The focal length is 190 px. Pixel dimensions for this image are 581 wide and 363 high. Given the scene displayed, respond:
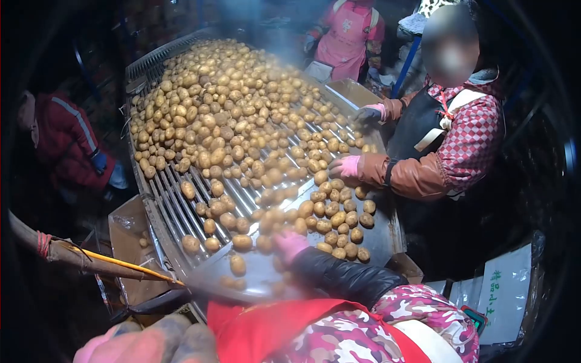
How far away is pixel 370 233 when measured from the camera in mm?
638

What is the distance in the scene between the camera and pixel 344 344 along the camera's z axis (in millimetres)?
137

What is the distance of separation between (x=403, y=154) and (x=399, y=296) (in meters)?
0.491

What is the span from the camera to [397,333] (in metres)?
0.140

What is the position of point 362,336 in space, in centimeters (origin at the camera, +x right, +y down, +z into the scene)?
(7.5, 16.5, 14.3)

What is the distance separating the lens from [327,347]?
140 mm

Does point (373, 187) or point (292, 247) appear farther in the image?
point (373, 187)

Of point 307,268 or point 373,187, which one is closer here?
point 307,268

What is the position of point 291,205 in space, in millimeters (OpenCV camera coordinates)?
(-9, 68, 623)

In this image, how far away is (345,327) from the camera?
165mm

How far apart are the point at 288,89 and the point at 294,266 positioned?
80.9cm

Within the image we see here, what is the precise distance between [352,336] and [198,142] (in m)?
0.780

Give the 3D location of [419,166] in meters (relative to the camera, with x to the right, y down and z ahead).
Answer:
(0.327, -0.049, 0.407)

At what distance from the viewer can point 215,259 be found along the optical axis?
551 mm

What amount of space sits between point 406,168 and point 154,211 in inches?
33.15

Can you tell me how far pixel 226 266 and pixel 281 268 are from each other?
183mm

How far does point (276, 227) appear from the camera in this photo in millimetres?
586

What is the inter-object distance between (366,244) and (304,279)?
0.281 m

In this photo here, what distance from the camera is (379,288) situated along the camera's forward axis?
287 mm

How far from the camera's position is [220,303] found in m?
0.503
